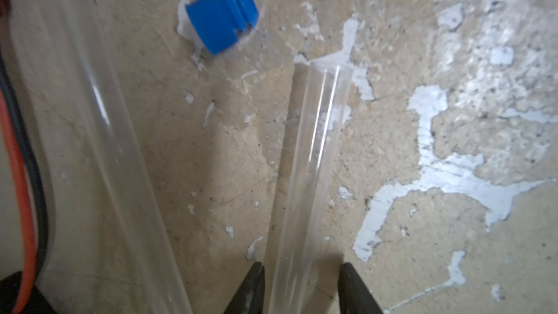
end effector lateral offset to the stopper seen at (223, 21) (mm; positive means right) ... -26
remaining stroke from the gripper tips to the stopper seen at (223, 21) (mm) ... 20
